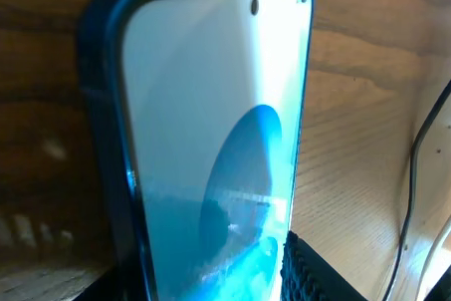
Say the depth of the phone at column 192, row 46.
Answer:
About 6.5 centimetres from the camera.
With depth held fixed, what translation aligns the gripper with the phone at column 192, row 46?
Answer:
Needs 0.5 centimetres to the left and 6.1 centimetres up to point at the phone at column 192, row 46.
